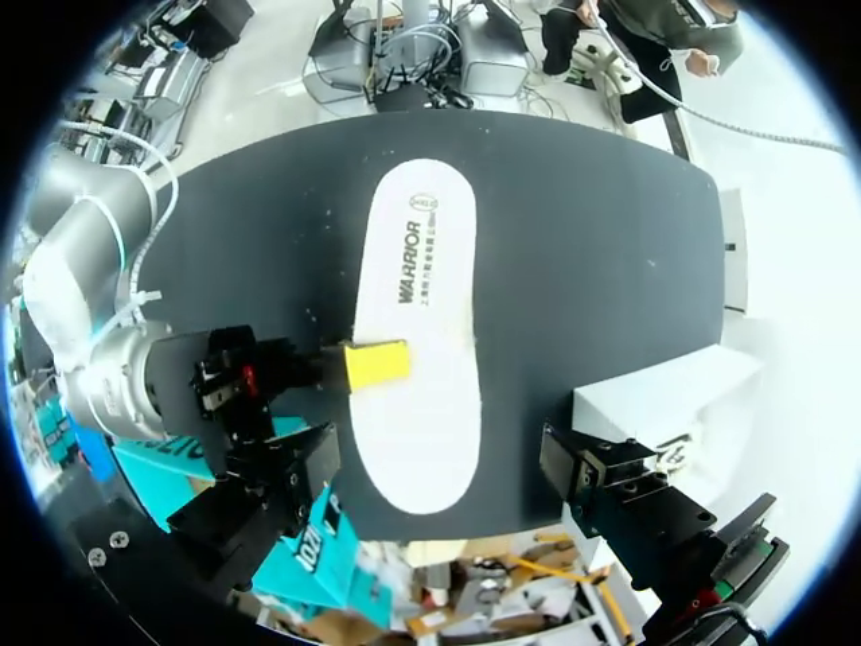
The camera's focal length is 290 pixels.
How wide is the insole from the gripper's point of view? Answer in a sentence.
Answer: My estimate is 7.3 cm.
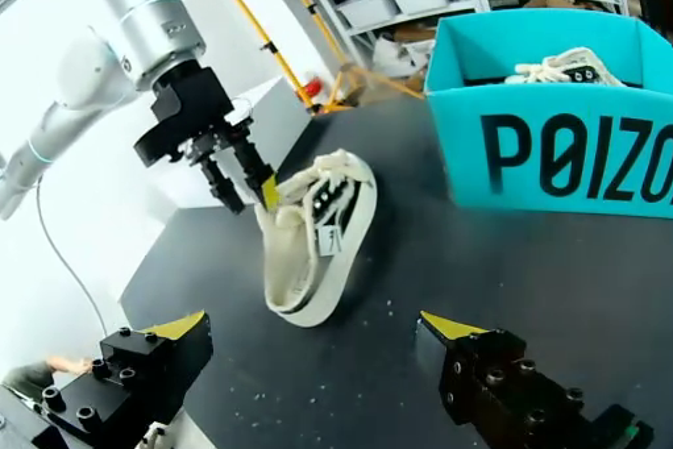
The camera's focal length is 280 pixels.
How wide is the shoe from the gripper's point of view? Answer in a sentence.
Answer: My estimate is 13.1 cm.
